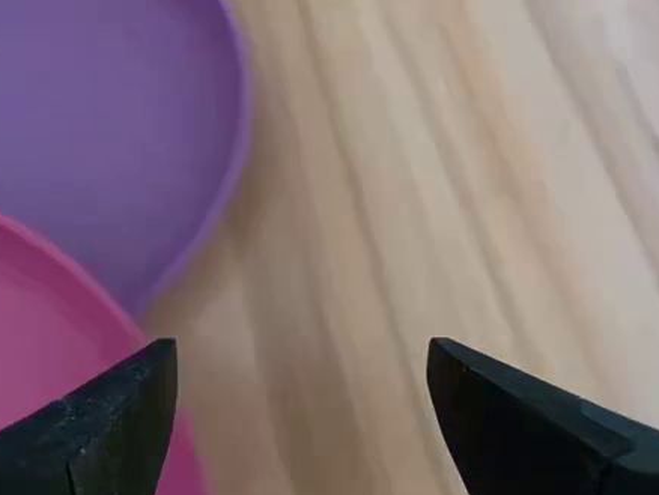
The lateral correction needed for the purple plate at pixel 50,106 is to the left.
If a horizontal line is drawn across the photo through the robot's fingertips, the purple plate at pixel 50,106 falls above it.
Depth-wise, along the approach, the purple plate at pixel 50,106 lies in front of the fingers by 122 millimetres.
